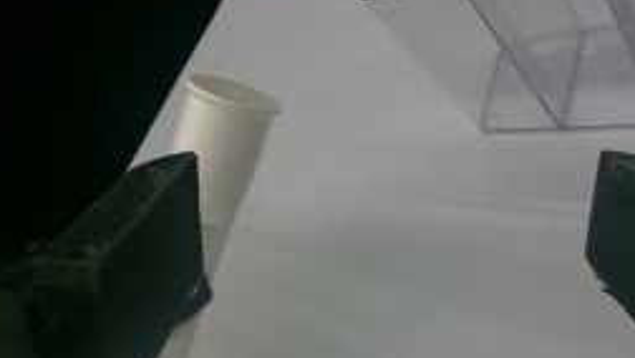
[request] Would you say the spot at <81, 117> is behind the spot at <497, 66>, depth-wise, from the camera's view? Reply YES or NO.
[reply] YES
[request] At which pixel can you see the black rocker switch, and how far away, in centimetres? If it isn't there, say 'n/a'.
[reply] n/a
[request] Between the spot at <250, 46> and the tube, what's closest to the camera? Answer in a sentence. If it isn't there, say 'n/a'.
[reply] Between the spot at <250, 46> and the tube, the one more in the foreground is the tube.
